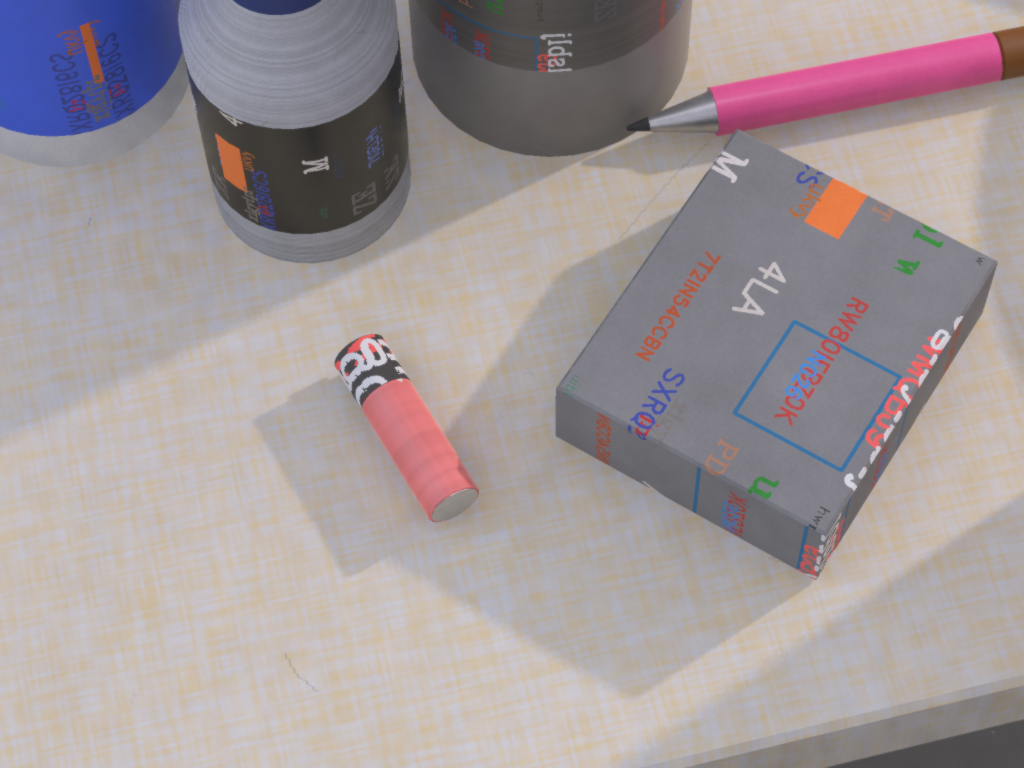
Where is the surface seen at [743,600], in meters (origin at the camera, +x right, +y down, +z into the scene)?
(0.057, 0.053, 0.643)

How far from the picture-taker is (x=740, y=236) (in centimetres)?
65.9

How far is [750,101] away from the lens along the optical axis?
695mm

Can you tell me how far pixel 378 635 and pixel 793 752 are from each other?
104 millimetres

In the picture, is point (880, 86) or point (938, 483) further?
point (880, 86)

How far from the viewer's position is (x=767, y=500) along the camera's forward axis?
0.62 m

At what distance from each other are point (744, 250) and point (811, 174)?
0.03m

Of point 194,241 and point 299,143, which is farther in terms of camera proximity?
point 194,241

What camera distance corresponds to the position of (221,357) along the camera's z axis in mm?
676

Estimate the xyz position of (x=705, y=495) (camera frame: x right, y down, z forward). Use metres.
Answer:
(0.047, 0.027, 0.641)

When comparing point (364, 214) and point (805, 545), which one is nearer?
point (805, 545)

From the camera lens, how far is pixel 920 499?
0.66m

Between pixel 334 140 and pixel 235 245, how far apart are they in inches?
2.49

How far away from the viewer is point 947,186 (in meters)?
0.70

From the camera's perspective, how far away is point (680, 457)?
0.63 metres

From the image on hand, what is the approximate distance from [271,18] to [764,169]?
136 millimetres

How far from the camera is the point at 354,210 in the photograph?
67.2 centimetres
